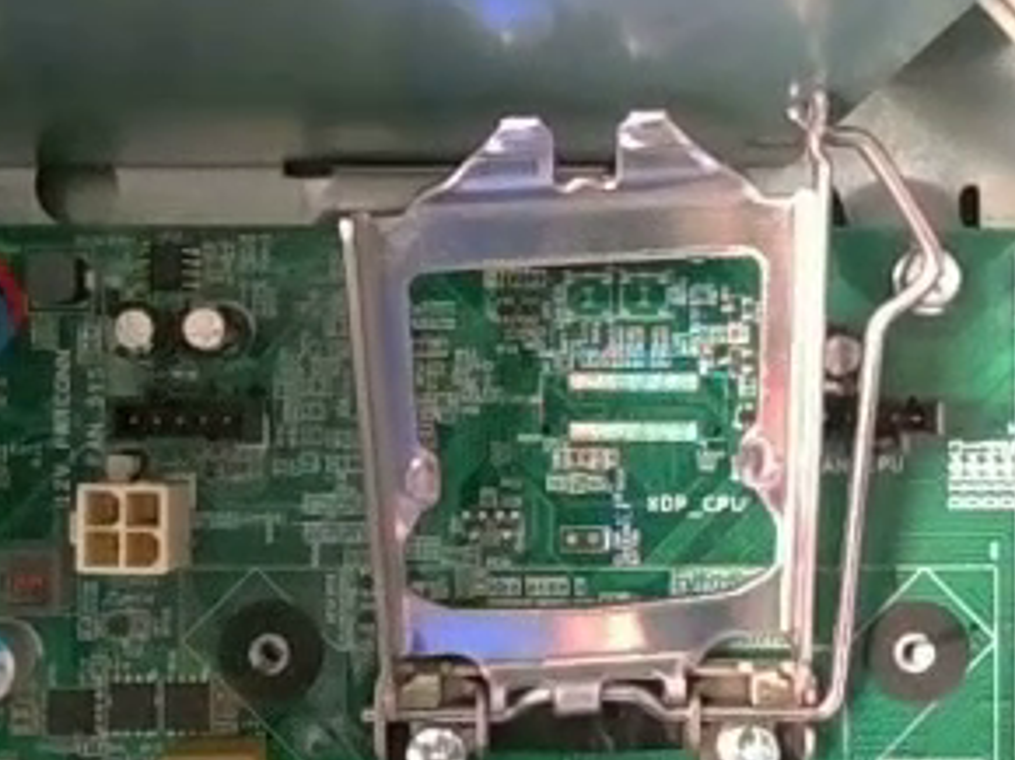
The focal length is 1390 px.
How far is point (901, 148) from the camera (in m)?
0.17
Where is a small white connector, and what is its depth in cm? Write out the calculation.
Position in the image: (134, 523)
Opposite edges: (131, 481), (131, 576)
Apparent size = 576 − 481 = 95 px
True size ≈ 1.0 cm
Depth = focal length × true size ÷ apparent size = 1390 × 1.0 ÷ 95 = 14.6 cm
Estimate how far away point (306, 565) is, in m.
0.16
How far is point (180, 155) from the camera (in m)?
0.16
